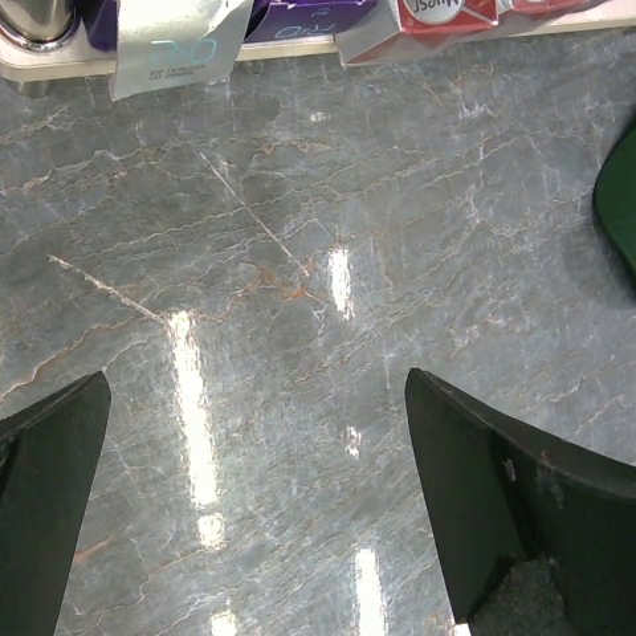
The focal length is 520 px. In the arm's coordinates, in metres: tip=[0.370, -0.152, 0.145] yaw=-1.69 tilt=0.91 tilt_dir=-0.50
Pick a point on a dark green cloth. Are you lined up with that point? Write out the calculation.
Dark green cloth: pixel (635, 199)
Going straight down, the gripper lands at: (149, 344)
Error right in the image ~ 0.381 m
Error up in the image ~ 0.097 m
Image right, in the arm's axes = (cos(yaw), sin(yaw)) = (cos(-1.69), sin(-1.69)) = (-0.119, -0.993)
Image up, in the arm's axes = (-sin(yaw), cos(yaw)) = (0.993, -0.119)
Move = error right * image right + error up * image up = 0.381 * (-0.119, -0.993) + 0.097 * (0.993, -0.119) = (0.051, -0.390) m
Target = tip + move = (0.370, -0.152) + (0.051, -0.390) = (0.421, -0.542) m
Distance to move = sqrt(0.051**2 + (-0.390)**2) = 0.393 m
Lined up (within 0.02 m)? 0.393 >= 0.02, so no
